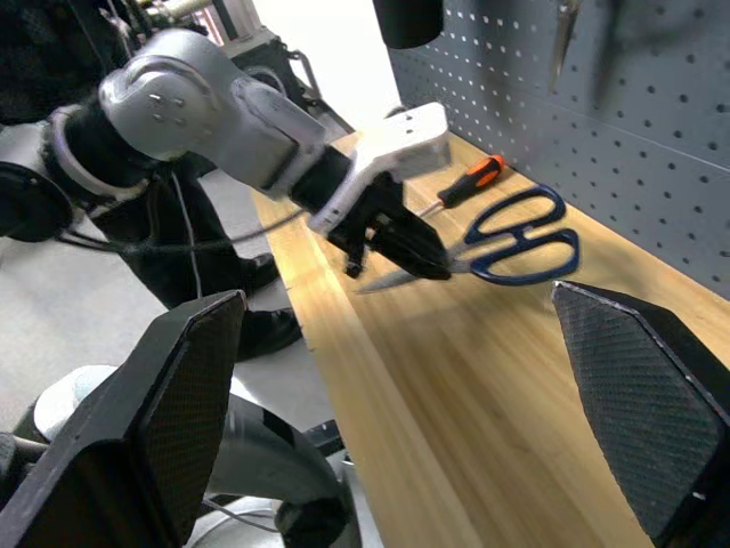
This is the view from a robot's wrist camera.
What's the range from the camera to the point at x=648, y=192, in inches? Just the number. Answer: 13.3
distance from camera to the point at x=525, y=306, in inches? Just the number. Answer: 14.5
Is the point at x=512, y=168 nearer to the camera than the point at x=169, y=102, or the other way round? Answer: point at x=169, y=102
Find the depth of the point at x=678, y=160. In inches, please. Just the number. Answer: 11.8
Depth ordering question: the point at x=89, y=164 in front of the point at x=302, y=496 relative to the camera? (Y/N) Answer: Y.
